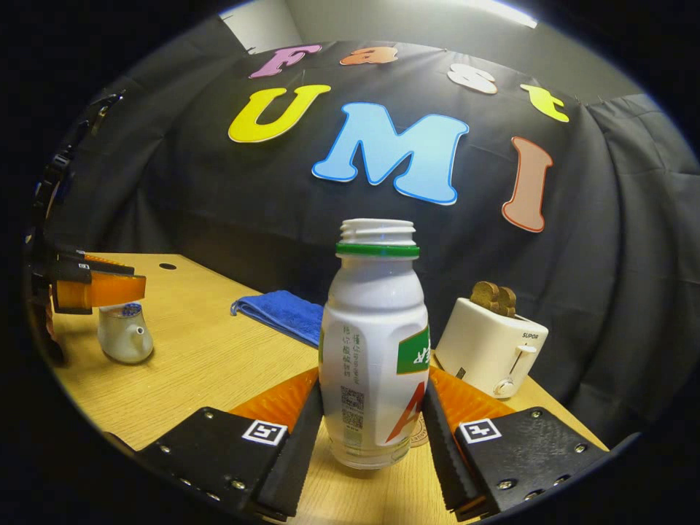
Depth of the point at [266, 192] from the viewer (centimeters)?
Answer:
That's 55.9 centimeters.
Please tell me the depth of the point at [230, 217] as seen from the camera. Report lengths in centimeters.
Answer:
Its depth is about 58.8 centimeters.
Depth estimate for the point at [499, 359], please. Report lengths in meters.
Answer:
Roughly 0.259 meters from the viewpoint.
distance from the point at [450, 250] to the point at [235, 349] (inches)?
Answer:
Straight line: 18.7 inches.
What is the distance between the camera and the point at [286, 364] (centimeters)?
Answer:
31.3 centimeters or so.
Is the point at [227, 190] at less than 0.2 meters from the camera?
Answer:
no
